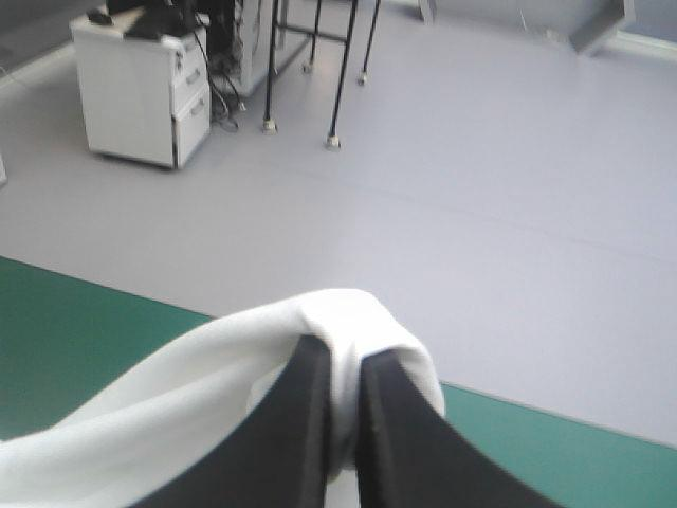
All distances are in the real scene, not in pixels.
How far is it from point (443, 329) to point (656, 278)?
0.99 m

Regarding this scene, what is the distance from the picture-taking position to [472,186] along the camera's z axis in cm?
247.3

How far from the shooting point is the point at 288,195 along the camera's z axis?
2259 mm

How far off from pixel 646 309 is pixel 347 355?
2.19 metres

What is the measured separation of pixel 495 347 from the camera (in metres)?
1.71

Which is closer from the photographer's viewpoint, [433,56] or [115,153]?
[115,153]

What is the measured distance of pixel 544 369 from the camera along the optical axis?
1.66 metres

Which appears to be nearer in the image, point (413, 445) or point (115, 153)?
point (413, 445)

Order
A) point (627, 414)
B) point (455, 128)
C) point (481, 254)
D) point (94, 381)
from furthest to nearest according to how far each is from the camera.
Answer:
1. point (455, 128)
2. point (481, 254)
3. point (627, 414)
4. point (94, 381)

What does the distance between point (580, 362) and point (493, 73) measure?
2.49 metres

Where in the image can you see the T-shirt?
(350,318)

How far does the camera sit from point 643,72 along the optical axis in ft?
13.43

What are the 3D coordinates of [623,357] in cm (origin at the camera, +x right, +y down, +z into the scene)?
(94.7, 42.3, 174.6)

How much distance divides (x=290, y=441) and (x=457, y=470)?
2.3 centimetres

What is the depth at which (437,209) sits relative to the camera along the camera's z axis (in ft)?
7.54

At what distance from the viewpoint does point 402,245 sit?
2.07m

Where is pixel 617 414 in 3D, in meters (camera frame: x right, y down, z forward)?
(0.829, 0.548, 1.563)

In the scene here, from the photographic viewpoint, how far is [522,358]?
168.9cm
